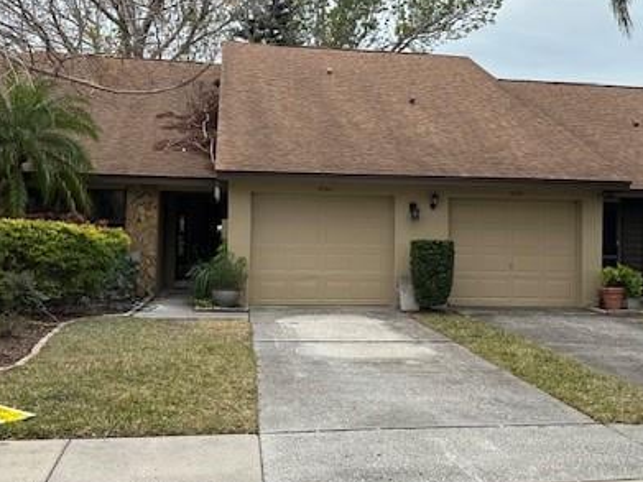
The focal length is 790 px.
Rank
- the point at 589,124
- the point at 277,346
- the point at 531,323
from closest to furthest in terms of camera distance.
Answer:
the point at 277,346, the point at 531,323, the point at 589,124

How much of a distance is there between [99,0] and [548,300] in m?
9.49

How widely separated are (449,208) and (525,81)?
6576 millimetres

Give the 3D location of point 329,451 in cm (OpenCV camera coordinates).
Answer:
(6, 141, 539)

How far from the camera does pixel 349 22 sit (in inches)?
1232

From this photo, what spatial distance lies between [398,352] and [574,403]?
3.01 metres

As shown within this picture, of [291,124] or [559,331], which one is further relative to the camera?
[291,124]

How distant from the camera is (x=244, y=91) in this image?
53.3 ft

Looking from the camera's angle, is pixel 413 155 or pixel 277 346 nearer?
pixel 277 346

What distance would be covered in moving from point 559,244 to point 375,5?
63.2ft

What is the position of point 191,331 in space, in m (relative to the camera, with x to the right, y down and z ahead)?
(-1.72, 1.20, 10.69)

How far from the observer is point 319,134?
14.9 meters

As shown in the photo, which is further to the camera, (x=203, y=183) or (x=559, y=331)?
(x=203, y=183)

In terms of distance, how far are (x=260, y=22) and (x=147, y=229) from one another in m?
15.0

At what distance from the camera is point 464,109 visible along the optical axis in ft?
54.5

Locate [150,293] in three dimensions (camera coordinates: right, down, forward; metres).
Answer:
(-3.21, 0.99, 15.15)

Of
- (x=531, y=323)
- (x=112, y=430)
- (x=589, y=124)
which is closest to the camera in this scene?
(x=112, y=430)

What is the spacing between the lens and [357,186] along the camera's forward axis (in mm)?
14243

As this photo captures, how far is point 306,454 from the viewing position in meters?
5.29

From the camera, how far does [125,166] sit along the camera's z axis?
14576 millimetres

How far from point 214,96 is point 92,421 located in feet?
39.6

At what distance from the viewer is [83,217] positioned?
1391cm

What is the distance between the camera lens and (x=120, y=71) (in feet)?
57.9
